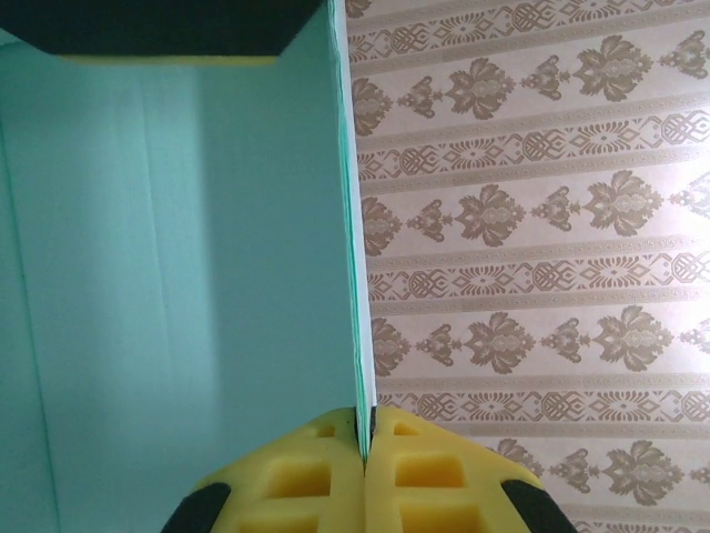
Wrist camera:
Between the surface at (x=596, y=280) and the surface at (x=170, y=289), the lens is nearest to the surface at (x=170, y=289).
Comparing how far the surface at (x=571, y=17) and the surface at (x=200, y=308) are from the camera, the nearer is the surface at (x=200, y=308).
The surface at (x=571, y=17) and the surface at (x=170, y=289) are 50.0 cm apart.
